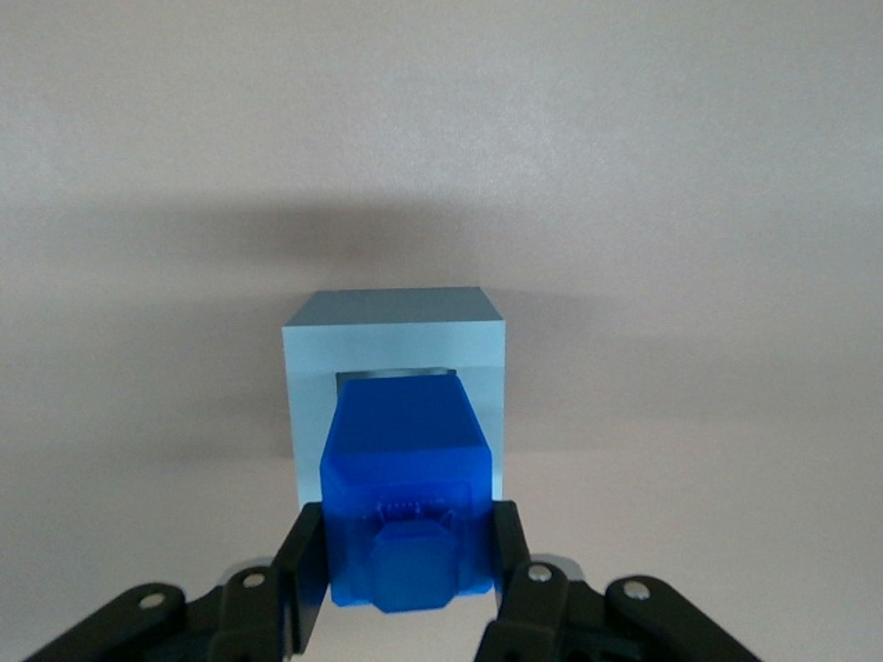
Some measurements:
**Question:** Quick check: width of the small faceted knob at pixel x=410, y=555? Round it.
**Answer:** 2cm

